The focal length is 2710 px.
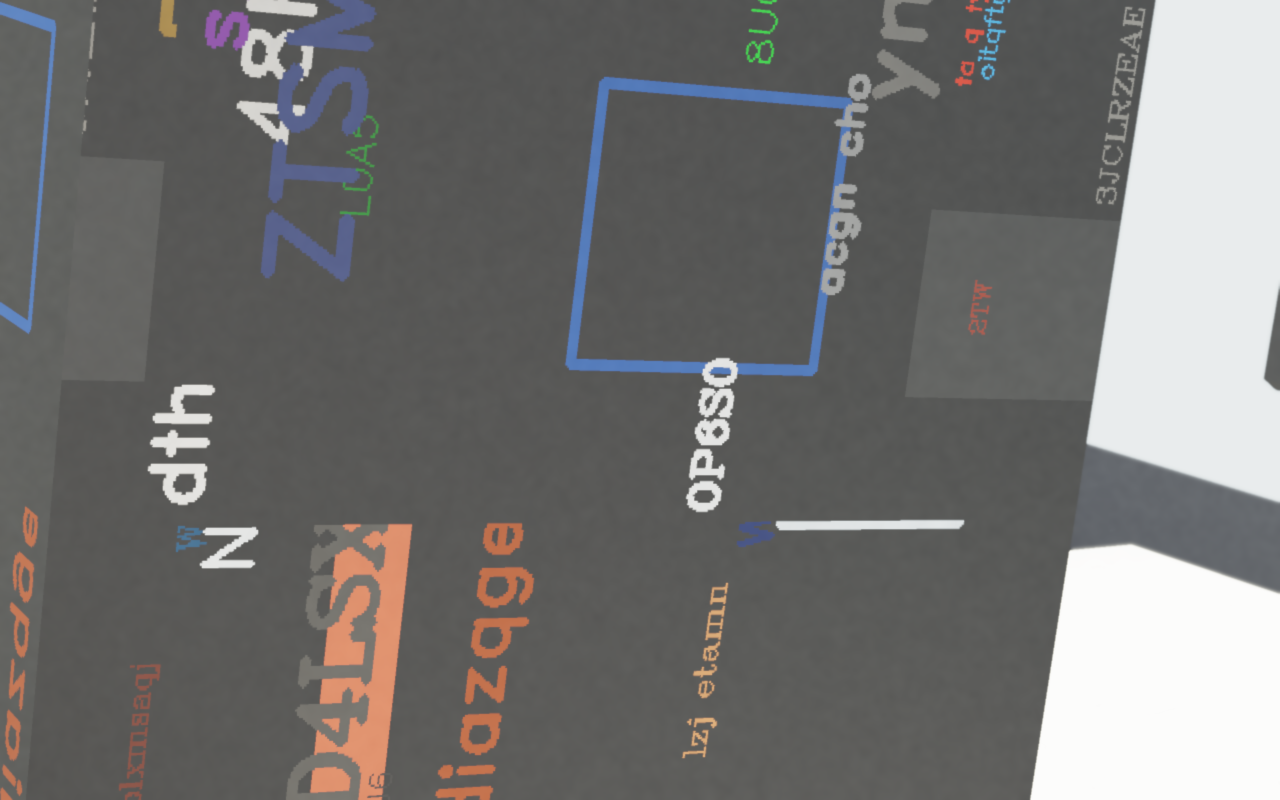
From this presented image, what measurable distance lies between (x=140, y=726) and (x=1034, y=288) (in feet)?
0.49

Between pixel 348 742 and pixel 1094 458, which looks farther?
pixel 1094 458

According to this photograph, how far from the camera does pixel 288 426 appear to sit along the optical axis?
35.4 cm

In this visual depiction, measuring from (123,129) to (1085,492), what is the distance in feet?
16.84

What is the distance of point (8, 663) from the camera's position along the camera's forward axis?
1.165 feet

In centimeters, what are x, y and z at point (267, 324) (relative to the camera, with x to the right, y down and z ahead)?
(-4.8, -1.0, 34.9)

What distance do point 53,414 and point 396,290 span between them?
0.05 m

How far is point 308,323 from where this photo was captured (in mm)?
352

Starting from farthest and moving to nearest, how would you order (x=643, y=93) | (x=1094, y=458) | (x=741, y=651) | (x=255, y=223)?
1. (x=1094, y=458)
2. (x=741, y=651)
3. (x=643, y=93)
4. (x=255, y=223)

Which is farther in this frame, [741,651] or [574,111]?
[741,651]

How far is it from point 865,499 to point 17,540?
0.408ft

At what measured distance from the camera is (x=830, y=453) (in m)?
0.40

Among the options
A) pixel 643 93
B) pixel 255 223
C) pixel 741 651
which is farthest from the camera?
pixel 741 651

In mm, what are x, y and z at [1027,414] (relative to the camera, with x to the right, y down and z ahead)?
(59, 2, 413)

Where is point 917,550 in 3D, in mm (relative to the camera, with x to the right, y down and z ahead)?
(42, 23, 408)

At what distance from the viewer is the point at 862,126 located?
387mm

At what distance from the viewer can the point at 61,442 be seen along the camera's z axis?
13.36 inches

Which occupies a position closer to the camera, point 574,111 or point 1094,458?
point 574,111

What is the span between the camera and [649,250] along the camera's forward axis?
0.37 metres

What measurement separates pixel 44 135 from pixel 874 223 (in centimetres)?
11.9

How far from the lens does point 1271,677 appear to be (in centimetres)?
67.4

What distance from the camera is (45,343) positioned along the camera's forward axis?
0.34 m
